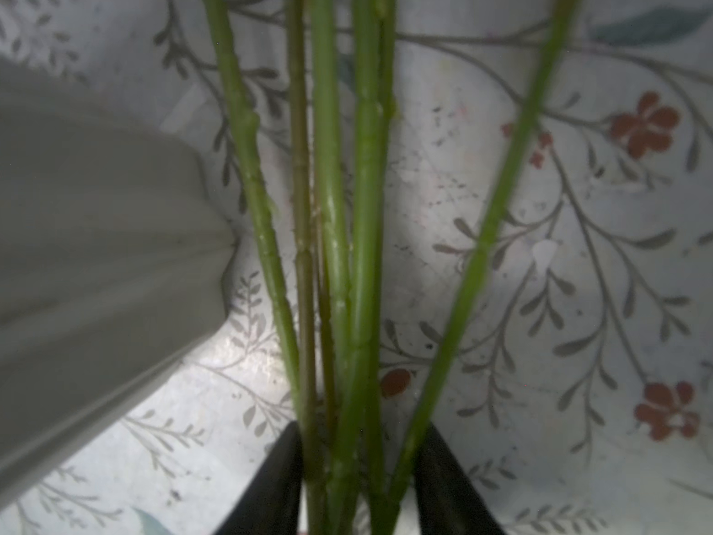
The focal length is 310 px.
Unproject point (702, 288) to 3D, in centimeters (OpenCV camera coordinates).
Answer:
(9.5, 0.5, 8.3)

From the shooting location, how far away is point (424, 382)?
9.3cm

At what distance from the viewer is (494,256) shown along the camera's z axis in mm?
86

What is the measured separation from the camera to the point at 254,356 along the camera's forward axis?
3.81 inches

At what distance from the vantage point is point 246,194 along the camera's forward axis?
8.8 centimetres

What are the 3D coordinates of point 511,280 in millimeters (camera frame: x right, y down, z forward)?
(44, 3, 87)

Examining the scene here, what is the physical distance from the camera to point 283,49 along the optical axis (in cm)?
8.3

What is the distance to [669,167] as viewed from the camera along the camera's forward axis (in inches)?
3.12

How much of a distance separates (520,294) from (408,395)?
4.3 cm

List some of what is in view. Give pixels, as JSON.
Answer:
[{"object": "white vase", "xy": [56, 232]}, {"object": "flowers", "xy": [332, 232]}]

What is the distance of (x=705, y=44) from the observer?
2.94 inches

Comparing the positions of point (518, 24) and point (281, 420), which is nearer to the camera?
point (518, 24)

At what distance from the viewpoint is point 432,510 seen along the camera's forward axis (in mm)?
74

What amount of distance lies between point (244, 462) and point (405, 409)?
0.055 m

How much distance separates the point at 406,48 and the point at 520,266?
0.064 m

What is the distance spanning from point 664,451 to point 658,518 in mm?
21
